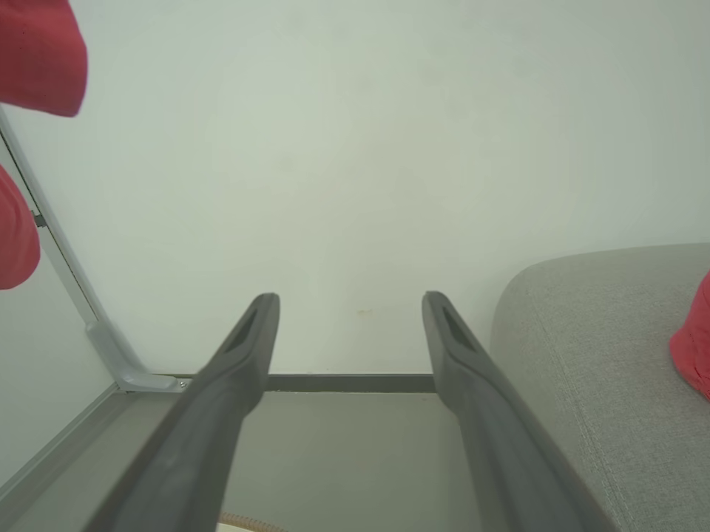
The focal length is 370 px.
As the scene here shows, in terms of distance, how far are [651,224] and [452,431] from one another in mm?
483

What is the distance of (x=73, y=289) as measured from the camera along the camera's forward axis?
807 millimetres

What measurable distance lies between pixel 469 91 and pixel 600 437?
0.46m

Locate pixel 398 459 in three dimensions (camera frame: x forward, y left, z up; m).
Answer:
(0.632, -0.077, -0.354)

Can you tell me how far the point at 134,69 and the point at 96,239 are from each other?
363 mm

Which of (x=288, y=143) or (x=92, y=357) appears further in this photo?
(x=92, y=357)

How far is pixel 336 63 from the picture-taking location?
0.54 m

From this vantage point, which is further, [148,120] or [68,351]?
[68,351]

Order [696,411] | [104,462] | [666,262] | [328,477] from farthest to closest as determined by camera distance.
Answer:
[104,462] → [328,477] → [666,262] → [696,411]

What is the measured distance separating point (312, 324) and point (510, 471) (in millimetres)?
707

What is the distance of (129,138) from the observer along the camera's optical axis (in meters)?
0.66

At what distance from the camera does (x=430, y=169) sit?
0.57 m

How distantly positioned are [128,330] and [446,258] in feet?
2.52

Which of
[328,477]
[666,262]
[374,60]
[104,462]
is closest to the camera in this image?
[666,262]

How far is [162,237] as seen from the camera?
2.421 feet

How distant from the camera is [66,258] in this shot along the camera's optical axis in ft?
2.62

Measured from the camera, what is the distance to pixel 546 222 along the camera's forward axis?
1.863 feet

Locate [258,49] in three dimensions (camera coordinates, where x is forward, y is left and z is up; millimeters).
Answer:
(557, 143, 318)

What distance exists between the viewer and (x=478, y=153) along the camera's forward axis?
1.804ft

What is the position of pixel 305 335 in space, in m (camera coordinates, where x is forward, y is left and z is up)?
(0.768, 0.108, -0.148)

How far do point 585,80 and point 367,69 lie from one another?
0.29 m

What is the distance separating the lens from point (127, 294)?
82.2cm

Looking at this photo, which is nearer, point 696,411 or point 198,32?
point 696,411
